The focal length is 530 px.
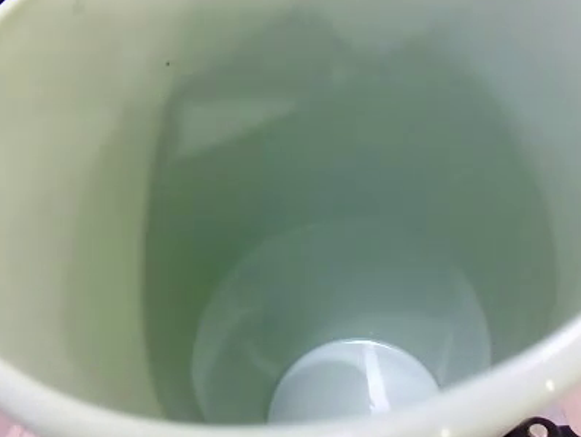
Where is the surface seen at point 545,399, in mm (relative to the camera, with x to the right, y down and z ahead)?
(25, 18, 46)

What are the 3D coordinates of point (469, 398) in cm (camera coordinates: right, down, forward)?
(1.7, 1.7, 4.6)

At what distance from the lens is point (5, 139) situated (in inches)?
3.71

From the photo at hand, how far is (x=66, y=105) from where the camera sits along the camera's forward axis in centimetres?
10.8

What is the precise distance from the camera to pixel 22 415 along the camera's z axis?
0.169 ft

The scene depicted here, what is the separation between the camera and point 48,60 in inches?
4.01

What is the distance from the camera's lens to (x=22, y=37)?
3.76 inches

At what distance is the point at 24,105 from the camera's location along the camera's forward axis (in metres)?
0.098

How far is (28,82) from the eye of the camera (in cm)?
9.9

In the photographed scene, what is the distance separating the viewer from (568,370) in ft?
0.149

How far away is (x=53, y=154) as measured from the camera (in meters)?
0.106

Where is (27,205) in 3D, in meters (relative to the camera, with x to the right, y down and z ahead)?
(-0.053, -0.002, 0.097)
